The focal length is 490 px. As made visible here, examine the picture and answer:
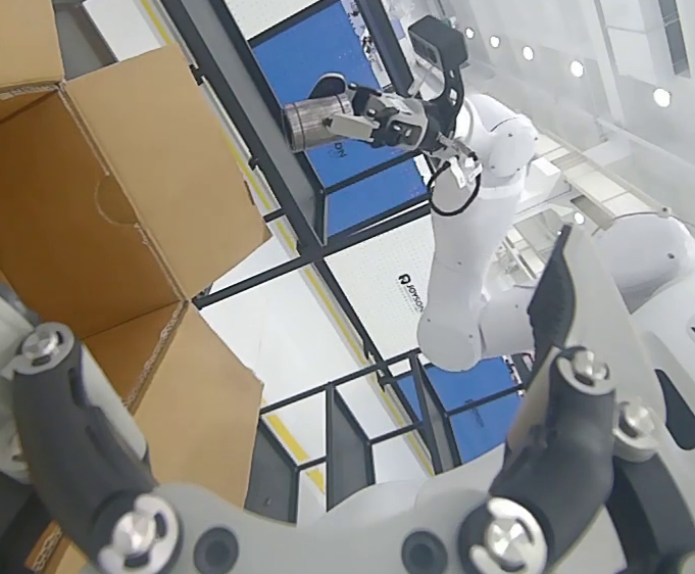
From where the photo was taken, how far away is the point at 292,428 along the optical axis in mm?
2561

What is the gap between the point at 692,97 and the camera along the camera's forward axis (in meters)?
5.088

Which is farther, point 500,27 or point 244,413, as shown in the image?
point 500,27

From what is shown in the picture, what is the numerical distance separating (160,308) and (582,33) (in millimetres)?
6780

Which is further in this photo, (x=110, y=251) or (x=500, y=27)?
(x=500, y=27)

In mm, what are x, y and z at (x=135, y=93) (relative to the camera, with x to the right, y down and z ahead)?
(-198, -178, 424)

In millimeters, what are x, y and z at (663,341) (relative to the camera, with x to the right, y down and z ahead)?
(253, 43, 408)

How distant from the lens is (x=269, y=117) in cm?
118.0

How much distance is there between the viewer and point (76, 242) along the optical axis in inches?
17.38

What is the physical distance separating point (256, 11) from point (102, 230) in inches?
109.84

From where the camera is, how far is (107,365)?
1.360ft

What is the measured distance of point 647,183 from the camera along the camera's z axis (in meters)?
5.935

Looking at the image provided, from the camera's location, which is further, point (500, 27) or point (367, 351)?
point (500, 27)

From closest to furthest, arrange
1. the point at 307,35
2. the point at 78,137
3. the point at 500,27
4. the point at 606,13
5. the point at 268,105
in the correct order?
the point at 78,137
the point at 268,105
the point at 307,35
the point at 606,13
the point at 500,27

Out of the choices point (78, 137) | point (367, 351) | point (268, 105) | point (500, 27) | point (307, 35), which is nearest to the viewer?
point (78, 137)

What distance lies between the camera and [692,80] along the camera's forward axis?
195.37 inches

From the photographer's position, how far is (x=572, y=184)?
622.5 cm

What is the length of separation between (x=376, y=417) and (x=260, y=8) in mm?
2896

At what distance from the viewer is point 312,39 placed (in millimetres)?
2802

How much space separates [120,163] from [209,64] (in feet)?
1.760

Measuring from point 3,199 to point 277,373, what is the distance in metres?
2.218

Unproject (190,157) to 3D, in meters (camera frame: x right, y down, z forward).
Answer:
(-0.157, -0.128, 0.470)

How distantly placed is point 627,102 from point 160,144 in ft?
22.133
